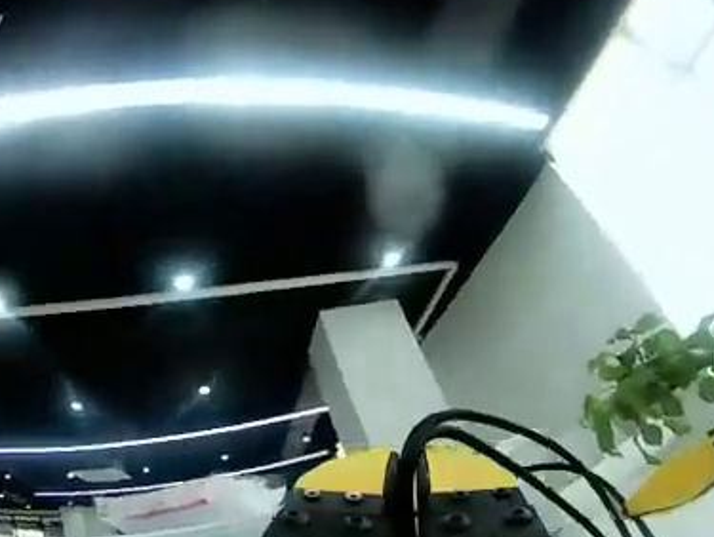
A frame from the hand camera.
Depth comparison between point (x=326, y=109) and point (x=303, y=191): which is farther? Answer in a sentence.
Depth comparison of point (x=326, y=109) and point (x=303, y=191): the farther is point (x=303, y=191).
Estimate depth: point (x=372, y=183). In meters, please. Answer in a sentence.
The picture puts point (x=372, y=183) at a depth of 2.79 m.
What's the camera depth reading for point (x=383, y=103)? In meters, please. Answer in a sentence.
Point (x=383, y=103) appears at a camera distance of 1.88 m.
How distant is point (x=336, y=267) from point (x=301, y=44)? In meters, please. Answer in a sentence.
In the real scene, point (x=301, y=44) and point (x=336, y=267) are separated by 1.89 m, point to point.
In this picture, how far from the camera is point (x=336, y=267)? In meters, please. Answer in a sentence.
Measured from the camera, point (x=336, y=267) is 3.34 m away.
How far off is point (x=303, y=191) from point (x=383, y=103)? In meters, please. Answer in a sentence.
A string stretched from point (x=383, y=103) to point (x=303, y=191) would measure 0.98 m.
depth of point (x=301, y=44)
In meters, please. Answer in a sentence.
The z-distance from the camera to point (x=301, y=44) is 1.85 m.
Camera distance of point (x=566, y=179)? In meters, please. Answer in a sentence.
Relative to the camera, point (x=566, y=179) sits at a depth of 2.73 m.
